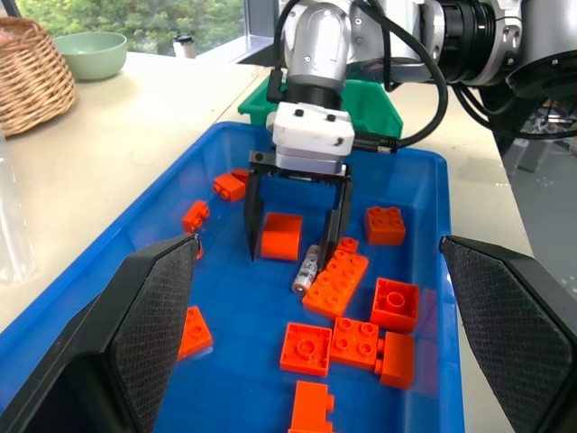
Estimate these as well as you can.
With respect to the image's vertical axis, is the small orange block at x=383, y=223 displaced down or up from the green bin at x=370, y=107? down
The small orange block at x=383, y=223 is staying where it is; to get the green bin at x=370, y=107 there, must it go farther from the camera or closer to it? closer
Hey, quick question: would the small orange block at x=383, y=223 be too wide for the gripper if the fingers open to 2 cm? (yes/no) yes
